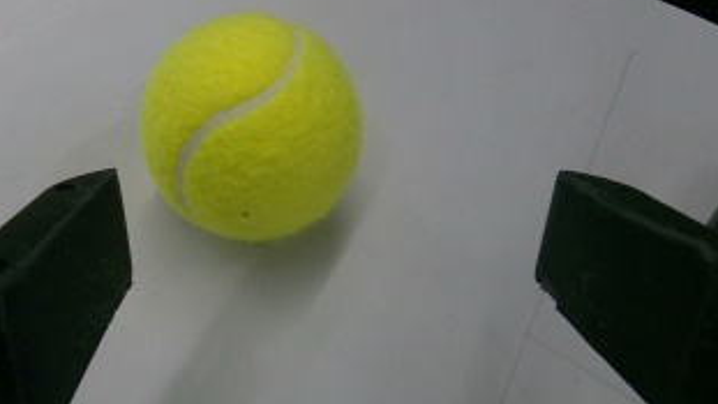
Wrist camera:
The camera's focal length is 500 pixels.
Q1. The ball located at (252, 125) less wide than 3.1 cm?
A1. No.

